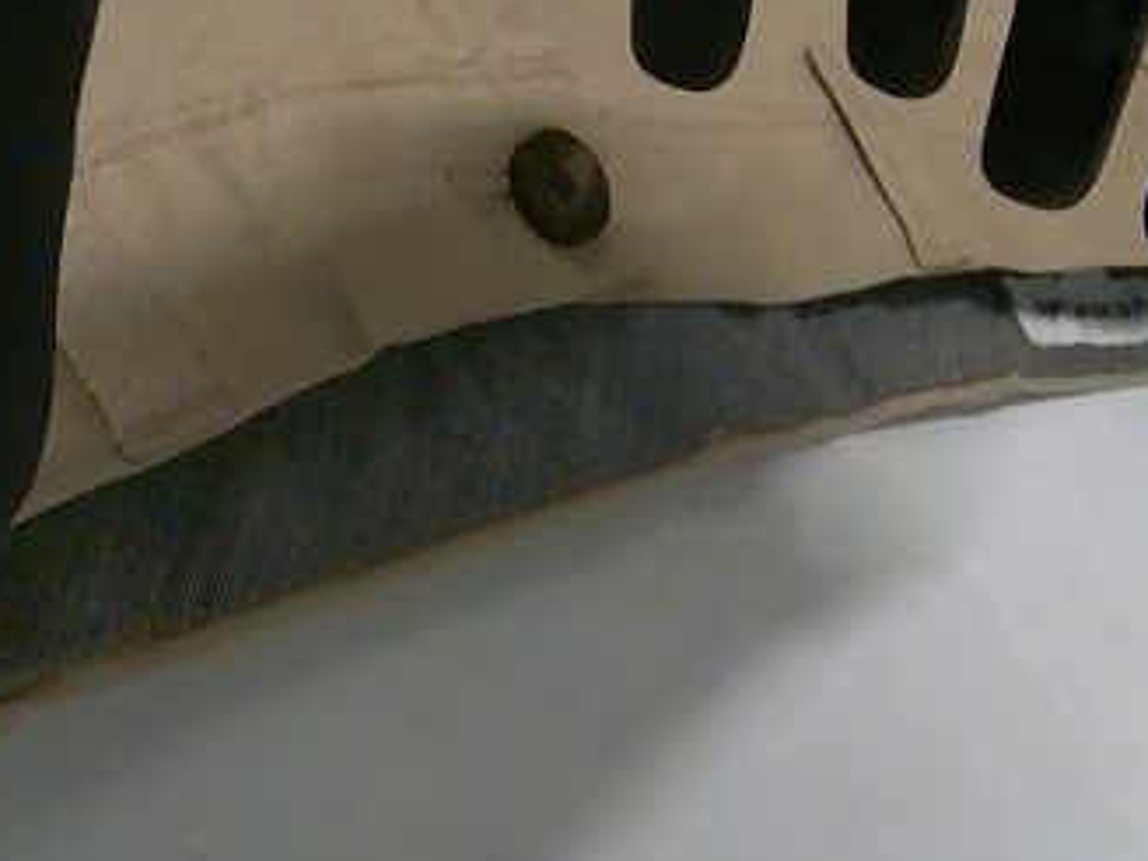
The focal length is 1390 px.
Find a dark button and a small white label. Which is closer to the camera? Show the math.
Dark button: at (561, 190), depth ≈ 20.6 cm
Small white label: at (1090, 306), depth ≈ 30.6 cm
Compare the depths: 20.6 < 30.6
Closer to the camera: dark button
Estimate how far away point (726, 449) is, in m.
0.219
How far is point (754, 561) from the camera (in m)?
0.215
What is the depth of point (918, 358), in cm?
25.9
